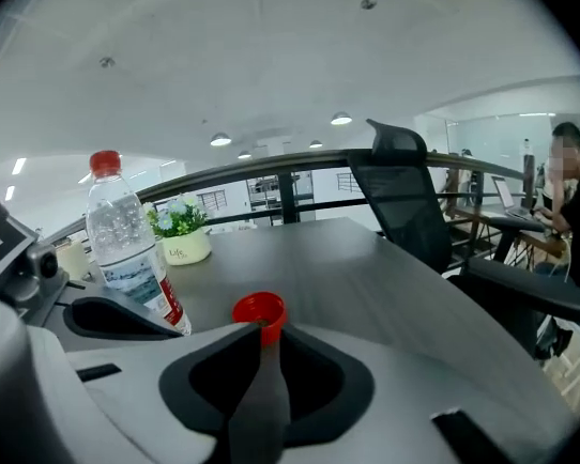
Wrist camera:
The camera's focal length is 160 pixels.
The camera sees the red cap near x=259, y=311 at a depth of 18.3 cm.
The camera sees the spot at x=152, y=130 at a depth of 275.4 cm.
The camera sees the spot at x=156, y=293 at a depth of 11.7 cm.
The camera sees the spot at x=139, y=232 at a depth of 11.0 cm.
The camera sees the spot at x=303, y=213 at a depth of 71.8 cm.
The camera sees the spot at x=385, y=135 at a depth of 48.0 cm.
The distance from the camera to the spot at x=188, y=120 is 306.6 cm.
